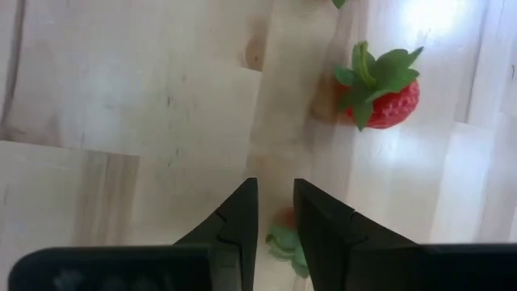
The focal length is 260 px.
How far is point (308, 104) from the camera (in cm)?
12.7
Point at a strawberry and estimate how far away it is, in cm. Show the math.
Pixel: (380, 88)
Edges: (373, 127), (379, 57)
Size in the image = sqrt((379 - 373)^2 + (127 - 57)^2) = 70 px
Actual size: about 3.1 cm
Distance from the camera = focal length * actual size / size in the image = 260 * 3.1 / 70 = 11.5 cm
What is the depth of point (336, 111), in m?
0.132
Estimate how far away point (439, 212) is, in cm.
16.8
